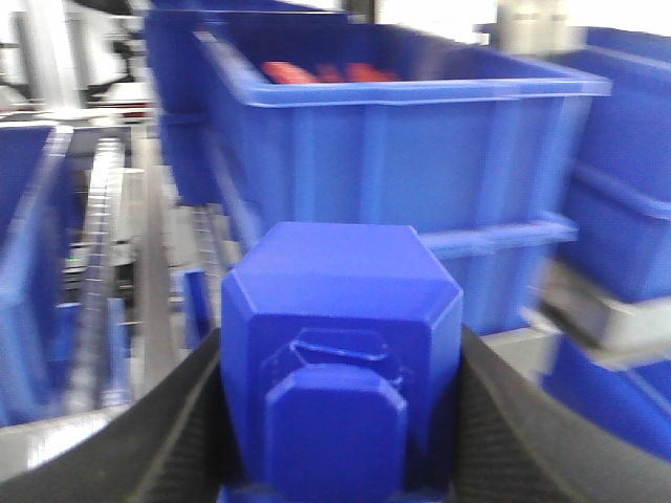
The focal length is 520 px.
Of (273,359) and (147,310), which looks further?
(147,310)

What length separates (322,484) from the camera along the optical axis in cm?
9.0

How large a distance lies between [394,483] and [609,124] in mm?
700

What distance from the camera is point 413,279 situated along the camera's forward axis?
98 mm

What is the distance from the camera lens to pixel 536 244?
57.0cm

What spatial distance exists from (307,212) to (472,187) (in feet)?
0.572

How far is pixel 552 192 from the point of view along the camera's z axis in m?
0.564

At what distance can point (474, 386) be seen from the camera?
0.294ft

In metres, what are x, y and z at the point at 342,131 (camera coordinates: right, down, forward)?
(0.006, -0.088, 0.439)

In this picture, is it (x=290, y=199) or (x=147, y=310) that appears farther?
(x=147, y=310)

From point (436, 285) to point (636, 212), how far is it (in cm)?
64.0

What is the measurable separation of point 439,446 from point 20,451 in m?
0.514

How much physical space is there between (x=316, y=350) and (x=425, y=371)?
0.062 ft

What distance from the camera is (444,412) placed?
3.78 inches

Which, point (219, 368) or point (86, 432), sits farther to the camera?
point (86, 432)

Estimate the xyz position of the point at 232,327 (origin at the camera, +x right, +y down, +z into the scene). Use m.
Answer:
(-0.018, 0.017, 0.092)

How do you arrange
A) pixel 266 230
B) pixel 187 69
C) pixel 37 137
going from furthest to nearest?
pixel 187 69, pixel 37 137, pixel 266 230

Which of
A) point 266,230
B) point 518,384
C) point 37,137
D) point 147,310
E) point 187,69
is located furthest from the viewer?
point 187,69

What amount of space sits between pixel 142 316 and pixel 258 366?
615 millimetres

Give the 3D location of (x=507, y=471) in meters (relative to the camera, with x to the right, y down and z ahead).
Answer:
(0.024, 0.033, 0.072)

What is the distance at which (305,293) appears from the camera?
0.092 m

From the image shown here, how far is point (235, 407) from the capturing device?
0.309 ft

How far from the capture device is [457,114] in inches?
18.55
